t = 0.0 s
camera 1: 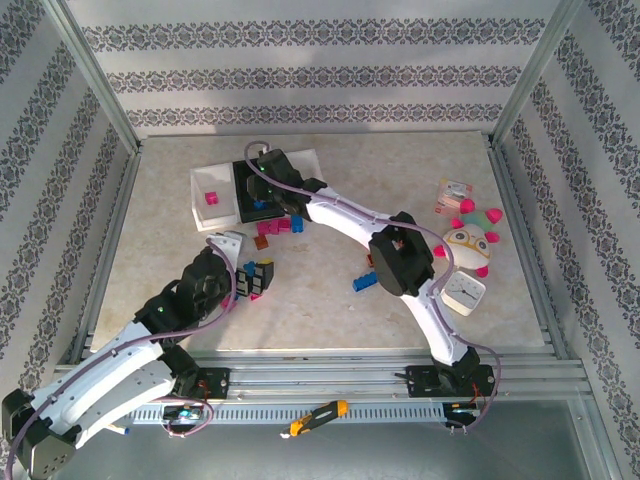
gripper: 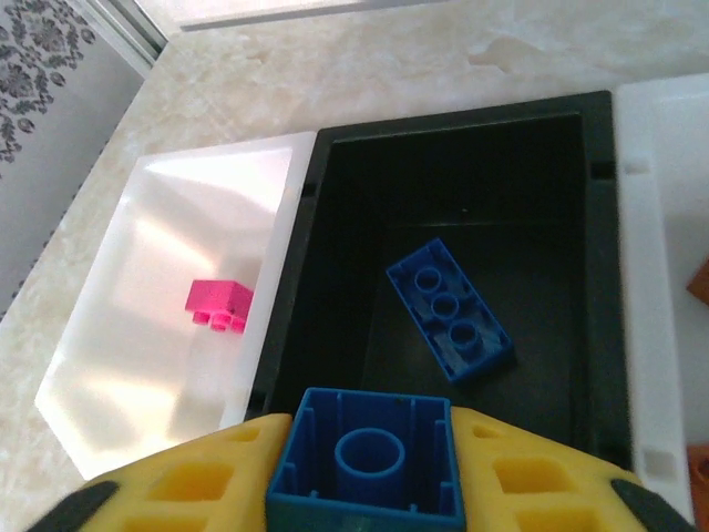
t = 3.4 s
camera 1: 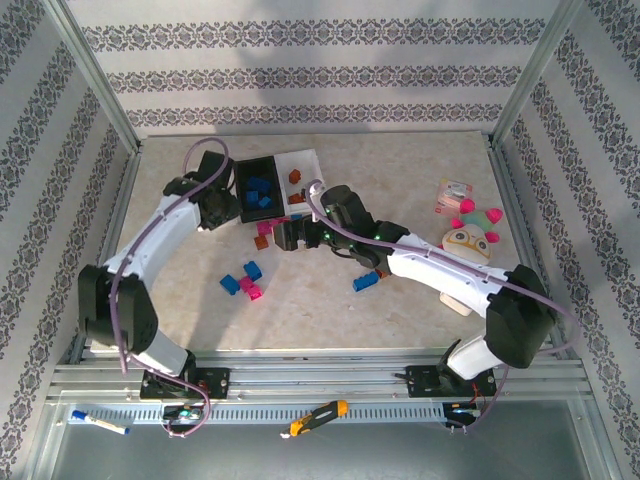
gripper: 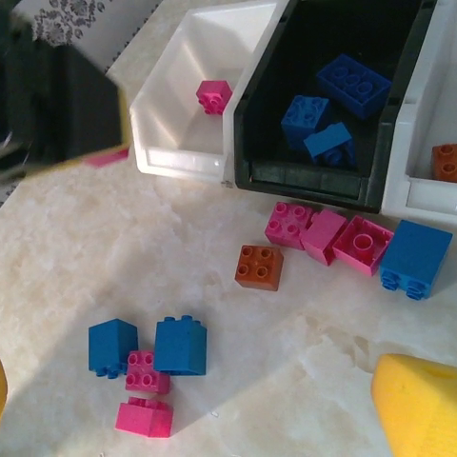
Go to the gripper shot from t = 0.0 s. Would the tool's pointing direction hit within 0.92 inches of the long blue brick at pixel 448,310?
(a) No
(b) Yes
a
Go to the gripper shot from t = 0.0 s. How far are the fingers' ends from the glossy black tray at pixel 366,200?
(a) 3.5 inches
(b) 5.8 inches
b
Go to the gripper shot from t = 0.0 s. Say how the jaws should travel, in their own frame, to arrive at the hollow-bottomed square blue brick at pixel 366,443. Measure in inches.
right: 0.1 inches / down: 0.0 inches / back: 0.1 inches
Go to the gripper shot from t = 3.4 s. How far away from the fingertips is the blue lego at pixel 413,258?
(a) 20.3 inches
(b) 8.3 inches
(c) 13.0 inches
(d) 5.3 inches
b
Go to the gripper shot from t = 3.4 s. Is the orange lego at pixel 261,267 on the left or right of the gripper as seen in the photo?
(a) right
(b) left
a
